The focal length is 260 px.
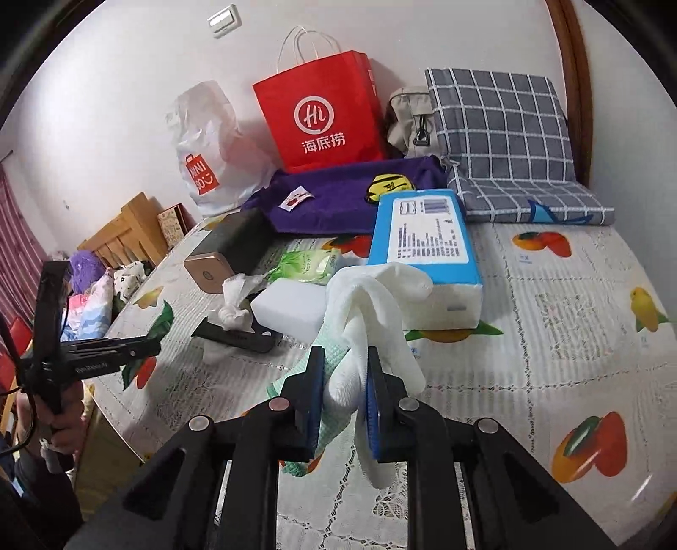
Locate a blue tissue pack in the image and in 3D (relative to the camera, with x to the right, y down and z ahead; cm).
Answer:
(422, 237), at (6.7, -4.2, 21.2)

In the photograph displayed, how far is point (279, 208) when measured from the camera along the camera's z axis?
1.615ft

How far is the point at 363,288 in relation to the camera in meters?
0.130

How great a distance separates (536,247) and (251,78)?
0.710 metres

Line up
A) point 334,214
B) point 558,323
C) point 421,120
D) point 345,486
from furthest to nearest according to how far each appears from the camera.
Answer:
1. point 421,120
2. point 334,214
3. point 558,323
4. point 345,486

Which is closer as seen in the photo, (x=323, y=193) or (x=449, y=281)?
(x=449, y=281)

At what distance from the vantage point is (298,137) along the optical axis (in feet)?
1.592

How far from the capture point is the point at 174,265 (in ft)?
1.530

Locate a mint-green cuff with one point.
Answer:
[332,425]

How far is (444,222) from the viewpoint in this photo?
223 millimetres

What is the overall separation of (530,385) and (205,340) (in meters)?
0.328

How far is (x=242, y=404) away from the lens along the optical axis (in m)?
0.204

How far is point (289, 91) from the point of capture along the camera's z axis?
41.2 cm

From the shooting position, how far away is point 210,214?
0.609 meters

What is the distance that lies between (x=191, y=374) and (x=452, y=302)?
27.1cm

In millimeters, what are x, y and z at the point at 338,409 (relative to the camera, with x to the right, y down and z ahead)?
(-2, 49, 98)

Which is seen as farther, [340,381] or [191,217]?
[191,217]

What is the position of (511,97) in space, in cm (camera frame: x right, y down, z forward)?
(29.2, -32.9, 29.0)

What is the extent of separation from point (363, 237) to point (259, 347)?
0.195 m
